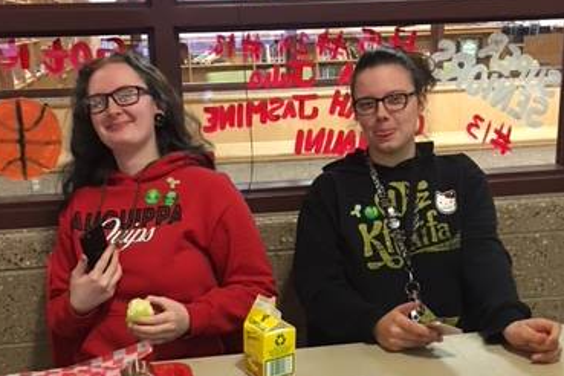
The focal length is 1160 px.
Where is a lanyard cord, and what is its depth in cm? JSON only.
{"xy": [401, 230], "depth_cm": 208.8}
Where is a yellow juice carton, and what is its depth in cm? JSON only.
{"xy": [268, 343], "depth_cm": 171.0}
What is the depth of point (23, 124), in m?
2.27
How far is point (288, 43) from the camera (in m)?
2.36
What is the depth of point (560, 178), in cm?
245.8
